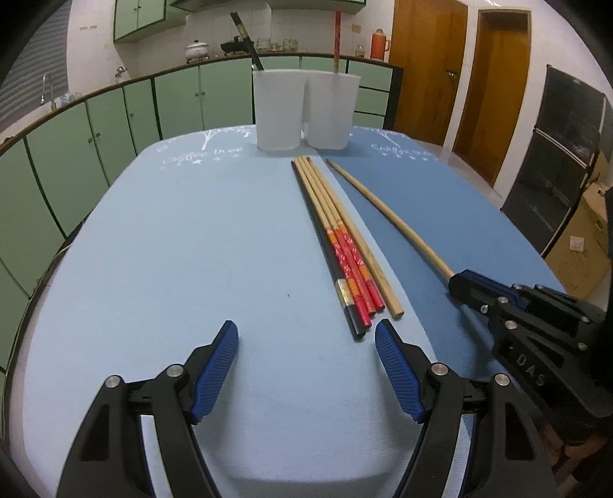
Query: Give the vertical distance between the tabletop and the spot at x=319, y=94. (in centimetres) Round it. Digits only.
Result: 9
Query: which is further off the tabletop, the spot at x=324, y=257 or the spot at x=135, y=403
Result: spot at x=135, y=403
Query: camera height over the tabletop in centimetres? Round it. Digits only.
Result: 12
